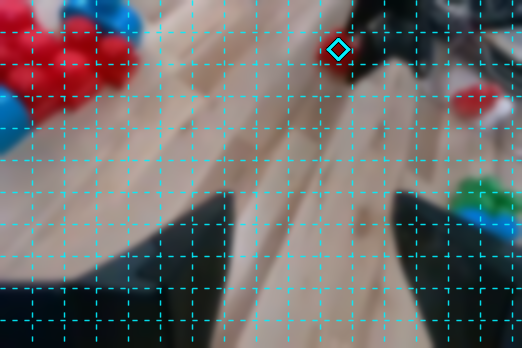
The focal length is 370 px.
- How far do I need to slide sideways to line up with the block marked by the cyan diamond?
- right 55 millimetres
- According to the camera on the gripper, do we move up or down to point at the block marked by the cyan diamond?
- up
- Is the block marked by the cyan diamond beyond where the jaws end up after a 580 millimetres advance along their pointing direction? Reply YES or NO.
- NO
